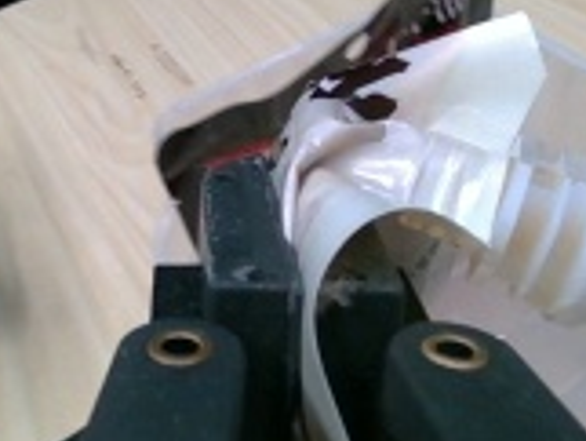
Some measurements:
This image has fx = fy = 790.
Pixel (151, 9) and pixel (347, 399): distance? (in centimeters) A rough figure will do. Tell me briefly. It comes to 45 cm.
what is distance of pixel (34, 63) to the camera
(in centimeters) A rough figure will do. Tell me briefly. 46 cm or so.
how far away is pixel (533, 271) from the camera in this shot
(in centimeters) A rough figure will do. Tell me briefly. Pixel (533, 271) sits about 10 cm away.
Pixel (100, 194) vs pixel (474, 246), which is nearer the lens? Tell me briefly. It's pixel (474, 246).
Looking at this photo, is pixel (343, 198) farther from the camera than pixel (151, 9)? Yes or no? no
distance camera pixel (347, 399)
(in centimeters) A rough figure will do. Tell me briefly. 8 cm or so.
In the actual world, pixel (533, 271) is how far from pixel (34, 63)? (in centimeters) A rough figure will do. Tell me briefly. Straight line: 42 cm.
